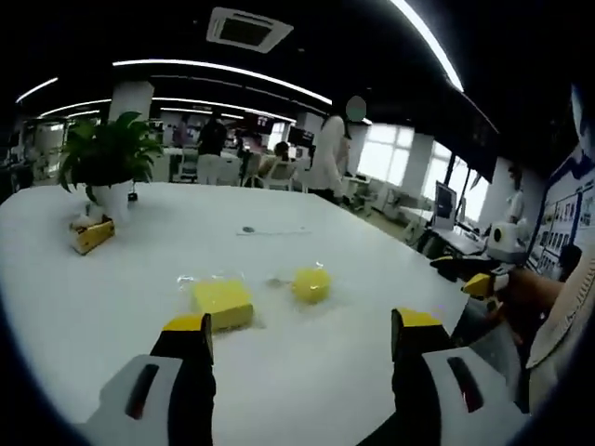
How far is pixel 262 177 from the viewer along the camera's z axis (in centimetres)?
278.3

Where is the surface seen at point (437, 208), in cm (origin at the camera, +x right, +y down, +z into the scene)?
(69.9, -7.4, 83.6)

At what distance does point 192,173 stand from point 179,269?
2.864 m

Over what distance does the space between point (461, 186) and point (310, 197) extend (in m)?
4.412

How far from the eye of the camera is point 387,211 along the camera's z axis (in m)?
4.981

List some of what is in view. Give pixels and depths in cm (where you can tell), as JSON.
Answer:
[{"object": "square block", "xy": [221, 302], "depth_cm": 26.0}, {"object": "potted plant", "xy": [104, 163]}, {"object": "small gold box", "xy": [94, 234]}, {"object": "round cable port", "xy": [247, 229]}, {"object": "white table", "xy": [111, 307]}, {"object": "rounder block", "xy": [309, 282], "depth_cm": 37.5}]

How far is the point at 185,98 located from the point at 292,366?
663.8cm

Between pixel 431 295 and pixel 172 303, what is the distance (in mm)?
655

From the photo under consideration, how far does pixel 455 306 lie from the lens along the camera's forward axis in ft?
1.414

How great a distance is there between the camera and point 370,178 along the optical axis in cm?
508.5

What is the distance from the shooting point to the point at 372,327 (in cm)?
33.2

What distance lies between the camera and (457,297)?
47.8 centimetres

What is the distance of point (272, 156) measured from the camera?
2.679 m

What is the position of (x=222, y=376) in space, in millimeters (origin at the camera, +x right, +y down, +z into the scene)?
(-101, 197, 180)

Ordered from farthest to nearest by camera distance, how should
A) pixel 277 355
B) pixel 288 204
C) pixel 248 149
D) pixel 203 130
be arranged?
1. pixel 248 149
2. pixel 203 130
3. pixel 288 204
4. pixel 277 355

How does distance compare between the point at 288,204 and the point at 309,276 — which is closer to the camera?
the point at 309,276

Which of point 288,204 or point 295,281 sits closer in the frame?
point 295,281

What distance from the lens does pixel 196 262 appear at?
0.388 meters
